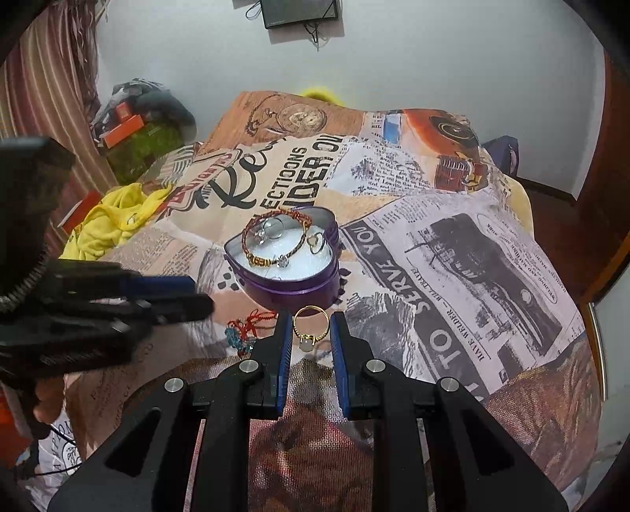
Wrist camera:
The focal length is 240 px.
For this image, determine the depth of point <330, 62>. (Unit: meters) 1.003
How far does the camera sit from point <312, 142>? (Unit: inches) 14.3
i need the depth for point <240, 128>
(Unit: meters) 0.562
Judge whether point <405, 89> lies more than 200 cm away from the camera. Nope.
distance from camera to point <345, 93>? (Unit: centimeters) 113.6
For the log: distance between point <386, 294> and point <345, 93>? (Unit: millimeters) 1377
